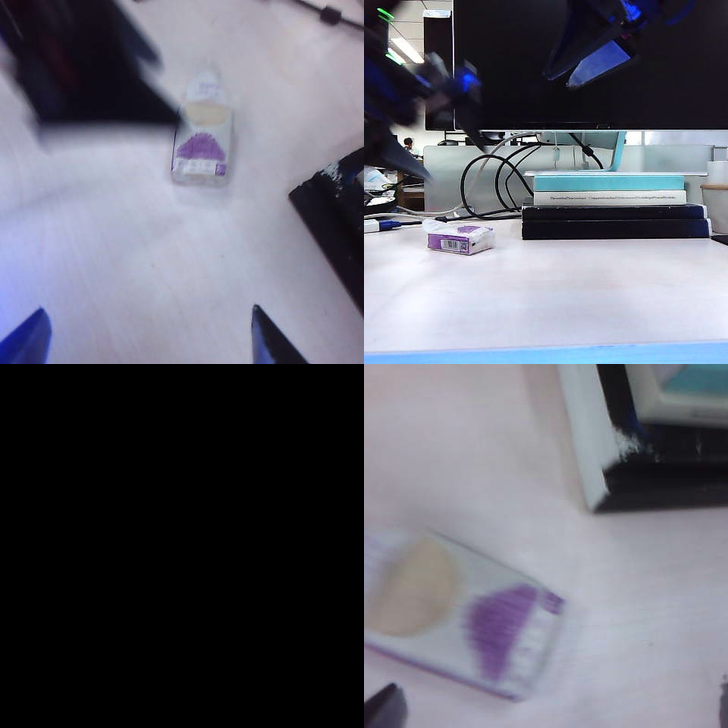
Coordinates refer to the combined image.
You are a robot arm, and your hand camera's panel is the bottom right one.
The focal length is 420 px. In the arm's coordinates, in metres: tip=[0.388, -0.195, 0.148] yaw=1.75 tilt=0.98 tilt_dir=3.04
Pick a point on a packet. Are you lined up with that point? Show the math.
Packet: pixel (446, 617)
Where the gripper would land if lowered straight down: (479, 705)
Gap right in the picture ≈ -0.022 m
Gap up in the picture ≈ 0.035 m
Picture right, in the arm's axes = (cos(yaw), sin(yaw)) = (cos(1.75), sin(1.75)) = (-0.178, 0.984)
Picture up, in the arm's axes = (-sin(yaw), cos(yaw)) = (-0.984, -0.178)
Move = gap right × picture right + gap up × picture up = -0.022 × (-0.178, 0.984) + 0.035 × (-0.984, -0.178) = (-0.031, -0.028) m
Goal = tip + move = (0.388, -0.195) + (-0.031, -0.028) = (0.357, -0.223) m
Length of the move = √((-0.031)² + (-0.028)²) = 0.042 m
Lined up (within 0.02 m)? 0.042 ≥ 0.02, so no
